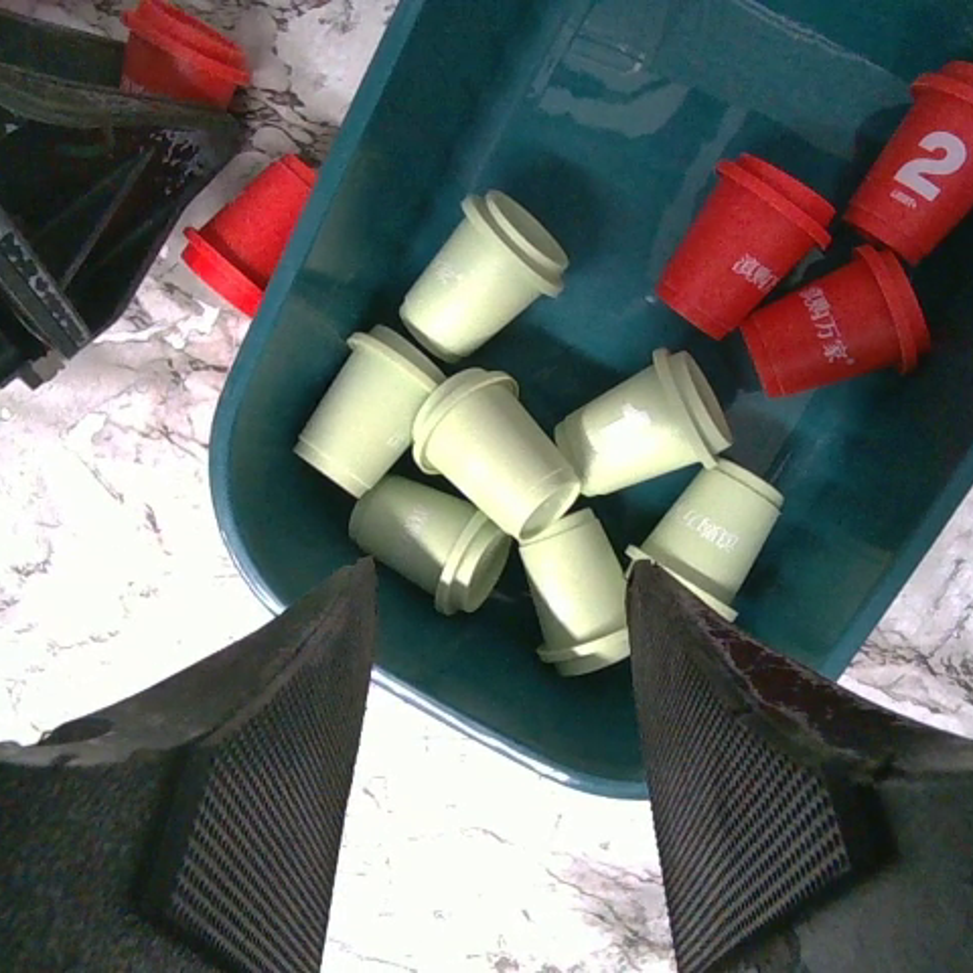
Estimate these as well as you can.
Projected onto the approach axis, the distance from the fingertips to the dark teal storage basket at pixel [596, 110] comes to fifteen centimetres.
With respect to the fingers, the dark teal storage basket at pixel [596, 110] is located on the right.
